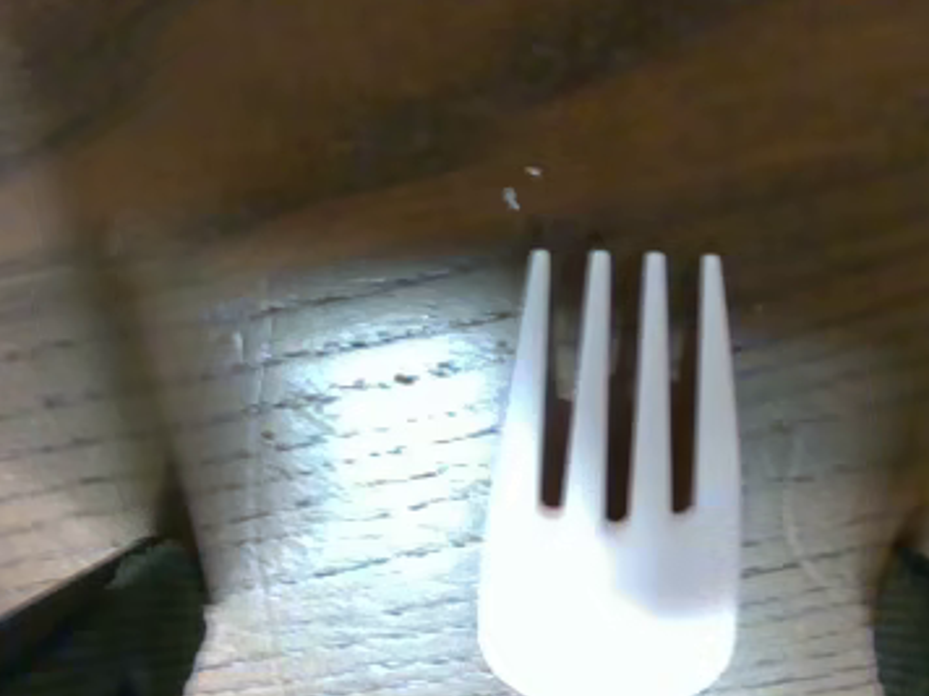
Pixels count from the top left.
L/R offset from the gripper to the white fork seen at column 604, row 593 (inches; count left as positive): -0.3
